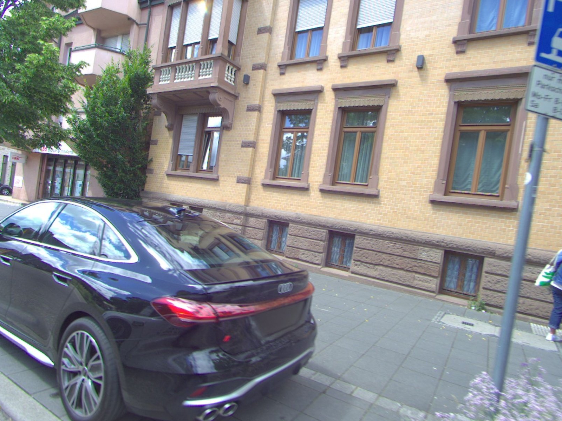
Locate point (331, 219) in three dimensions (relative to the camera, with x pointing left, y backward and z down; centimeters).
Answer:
(-130, -905, 23)

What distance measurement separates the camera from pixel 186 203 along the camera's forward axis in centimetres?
1182

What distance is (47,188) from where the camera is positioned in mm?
20019

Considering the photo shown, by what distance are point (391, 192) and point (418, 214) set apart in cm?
78

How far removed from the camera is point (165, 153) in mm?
12798

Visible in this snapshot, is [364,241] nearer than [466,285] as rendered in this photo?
No

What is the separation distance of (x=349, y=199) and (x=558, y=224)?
4.13m

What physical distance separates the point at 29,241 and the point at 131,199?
11282 millimetres

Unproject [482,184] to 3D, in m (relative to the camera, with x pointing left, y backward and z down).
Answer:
(-4.34, -7.63, -0.55)

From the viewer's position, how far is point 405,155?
8232mm

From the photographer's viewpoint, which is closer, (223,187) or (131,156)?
(223,187)

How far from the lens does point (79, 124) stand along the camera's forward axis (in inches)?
477

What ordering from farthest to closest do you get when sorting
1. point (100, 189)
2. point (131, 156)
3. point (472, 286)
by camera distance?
point (100, 189) → point (131, 156) → point (472, 286)

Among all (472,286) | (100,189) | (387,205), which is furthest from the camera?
(100,189)

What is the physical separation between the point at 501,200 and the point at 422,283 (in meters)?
2.28

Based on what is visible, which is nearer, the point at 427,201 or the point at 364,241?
the point at 427,201

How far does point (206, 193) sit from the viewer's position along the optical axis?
11495mm

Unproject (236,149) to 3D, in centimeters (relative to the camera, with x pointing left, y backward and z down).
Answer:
(139, -1087, -185)

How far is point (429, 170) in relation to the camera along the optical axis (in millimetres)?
7911

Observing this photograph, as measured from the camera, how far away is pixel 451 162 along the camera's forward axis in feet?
25.6

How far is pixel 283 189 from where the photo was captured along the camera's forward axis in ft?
32.7

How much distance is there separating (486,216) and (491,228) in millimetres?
261

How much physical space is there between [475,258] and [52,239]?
7598mm
